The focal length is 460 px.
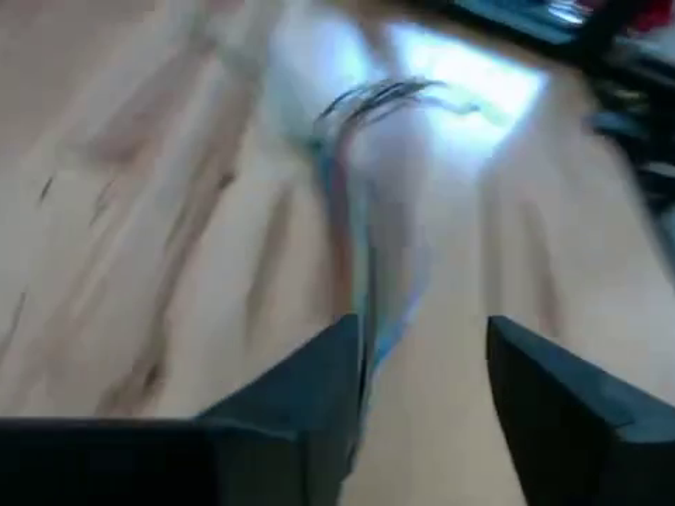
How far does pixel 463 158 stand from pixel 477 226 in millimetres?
66

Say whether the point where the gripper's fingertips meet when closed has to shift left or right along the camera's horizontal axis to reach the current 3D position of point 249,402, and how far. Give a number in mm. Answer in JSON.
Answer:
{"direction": "left", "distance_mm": 33}

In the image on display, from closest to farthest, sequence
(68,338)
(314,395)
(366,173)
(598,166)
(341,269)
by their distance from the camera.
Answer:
1. (314,395)
2. (68,338)
3. (341,269)
4. (366,173)
5. (598,166)

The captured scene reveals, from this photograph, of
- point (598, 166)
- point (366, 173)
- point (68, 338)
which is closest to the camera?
point (68, 338)

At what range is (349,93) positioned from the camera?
0.321 metres

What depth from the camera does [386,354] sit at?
7.61 inches

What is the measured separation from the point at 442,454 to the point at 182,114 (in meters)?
0.221

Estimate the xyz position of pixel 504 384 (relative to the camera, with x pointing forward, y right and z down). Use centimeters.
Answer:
(8.8, 3.4, 2.7)

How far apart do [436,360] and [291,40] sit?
272 millimetres

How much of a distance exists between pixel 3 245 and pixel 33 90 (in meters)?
0.101

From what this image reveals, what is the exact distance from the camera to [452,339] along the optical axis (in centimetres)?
20.5

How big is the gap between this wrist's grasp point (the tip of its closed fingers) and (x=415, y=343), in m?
0.095

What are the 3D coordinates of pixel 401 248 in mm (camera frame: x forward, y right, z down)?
(236, 34, -3)

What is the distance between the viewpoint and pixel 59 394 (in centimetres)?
15.9

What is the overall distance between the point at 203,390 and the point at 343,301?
6.9cm

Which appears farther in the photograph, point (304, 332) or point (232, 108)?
point (232, 108)

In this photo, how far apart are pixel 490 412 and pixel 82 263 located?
0.177 metres

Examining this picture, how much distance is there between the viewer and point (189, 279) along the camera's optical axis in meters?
0.198

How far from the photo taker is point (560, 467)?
0.067m

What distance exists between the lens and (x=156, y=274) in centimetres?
19.6

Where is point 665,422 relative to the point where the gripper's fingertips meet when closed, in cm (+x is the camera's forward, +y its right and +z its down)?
(-5.4, 2.1, 0.2)

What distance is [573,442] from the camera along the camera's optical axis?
6.3 cm

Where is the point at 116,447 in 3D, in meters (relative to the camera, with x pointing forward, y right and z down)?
(0.036, -0.017, 0.015)

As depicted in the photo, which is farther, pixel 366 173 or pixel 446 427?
pixel 366 173

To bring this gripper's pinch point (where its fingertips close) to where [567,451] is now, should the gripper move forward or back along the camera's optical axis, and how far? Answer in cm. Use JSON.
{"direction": "back", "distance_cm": 4.4}

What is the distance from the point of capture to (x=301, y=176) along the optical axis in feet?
0.834

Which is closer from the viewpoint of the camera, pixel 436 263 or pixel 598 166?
pixel 436 263
